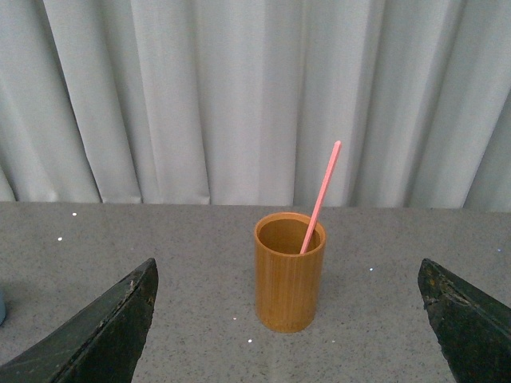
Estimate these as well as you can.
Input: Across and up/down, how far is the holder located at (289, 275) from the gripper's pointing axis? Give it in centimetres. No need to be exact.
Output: 3 centimetres to the right, 18 centimetres down.
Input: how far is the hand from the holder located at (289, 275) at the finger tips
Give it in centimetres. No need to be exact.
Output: Approximately 26 centimetres.
